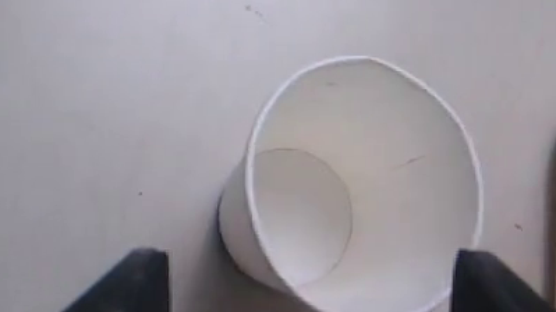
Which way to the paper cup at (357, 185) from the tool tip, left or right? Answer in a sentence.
To reach the paper cup at (357, 185), the hand has to go right.
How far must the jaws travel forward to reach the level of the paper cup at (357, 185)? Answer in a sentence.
The remaining forward travel before the fingers are even with the paper cup at (357, 185) is 13.8cm.
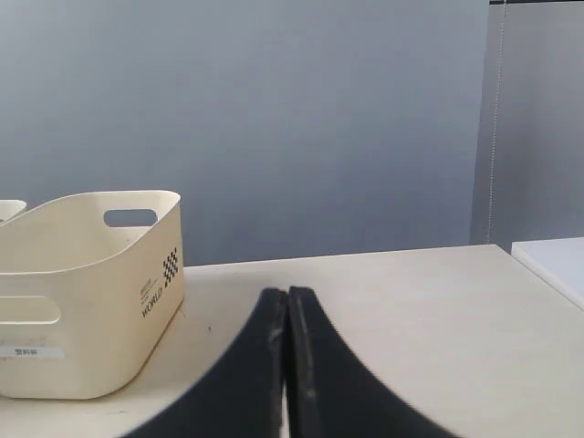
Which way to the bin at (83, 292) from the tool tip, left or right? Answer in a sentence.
To reach the bin at (83, 292), the hand has to go left.
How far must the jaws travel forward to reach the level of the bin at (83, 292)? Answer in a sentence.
The remaining forward travel before the fingers are even with the bin at (83, 292) is 23.8cm.
